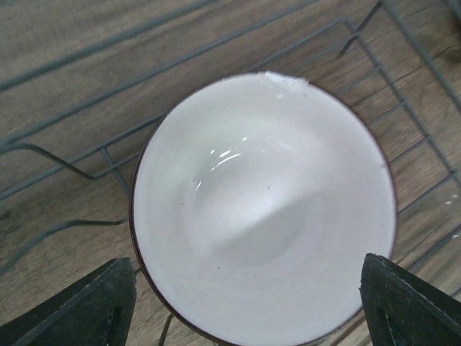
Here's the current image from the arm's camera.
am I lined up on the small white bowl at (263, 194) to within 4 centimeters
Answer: Yes.
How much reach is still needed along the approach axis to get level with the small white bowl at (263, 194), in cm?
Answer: 7.6 centimeters.
